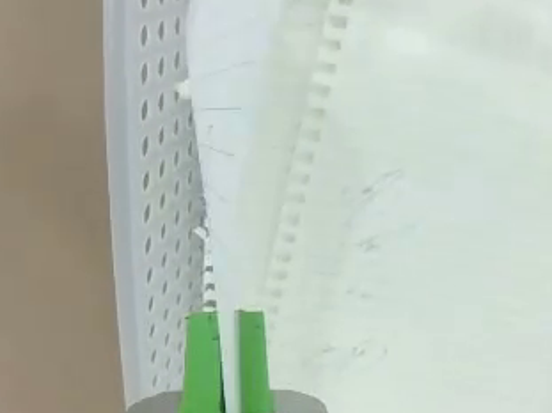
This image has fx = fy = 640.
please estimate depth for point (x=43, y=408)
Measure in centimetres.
It's 35.4 centimetres away.
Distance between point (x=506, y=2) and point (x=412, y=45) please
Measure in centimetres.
My estimate is 3.8 centimetres.
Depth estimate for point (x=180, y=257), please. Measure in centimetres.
24.9 centimetres or so.
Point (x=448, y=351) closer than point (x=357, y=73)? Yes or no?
No.
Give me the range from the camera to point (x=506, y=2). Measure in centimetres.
21.3 centimetres from the camera.
